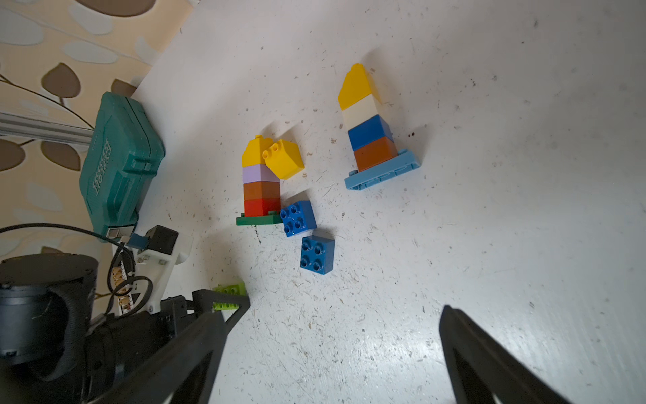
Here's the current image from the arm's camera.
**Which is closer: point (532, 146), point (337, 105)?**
Between point (532, 146) and point (337, 105), the one more in the foreground is point (532, 146).

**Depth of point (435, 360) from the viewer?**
Point (435, 360) sits 0.200 m from the camera.

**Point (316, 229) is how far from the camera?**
Seen from the camera, point (316, 229) lies at a depth of 0.265 m.

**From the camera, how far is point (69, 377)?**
Looking through the camera, point (69, 377) is about 0.178 m away.

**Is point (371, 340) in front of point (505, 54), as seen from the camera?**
No

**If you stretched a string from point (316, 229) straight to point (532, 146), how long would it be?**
From point (316, 229) to point (532, 146) it is 0.205 m.

